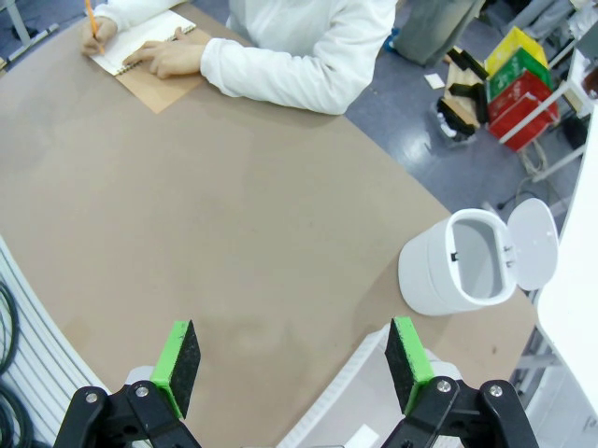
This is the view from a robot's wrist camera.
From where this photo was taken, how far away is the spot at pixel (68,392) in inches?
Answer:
About 14.9 in from the camera.
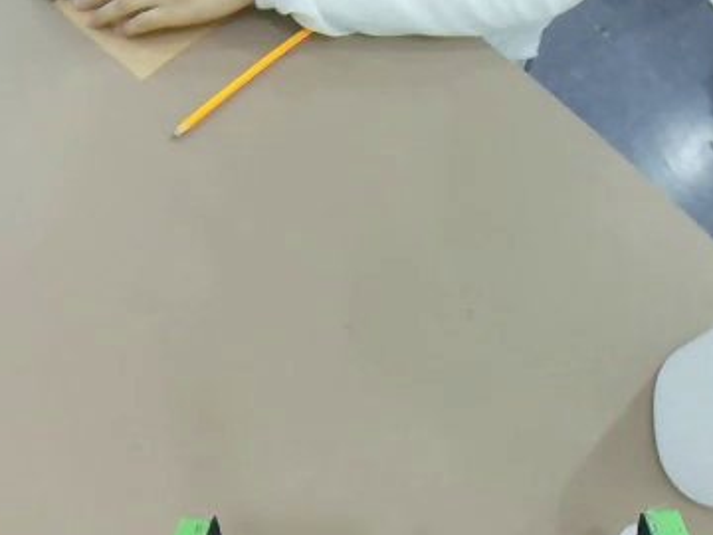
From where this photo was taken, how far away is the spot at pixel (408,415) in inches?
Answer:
About 18.9 in from the camera.
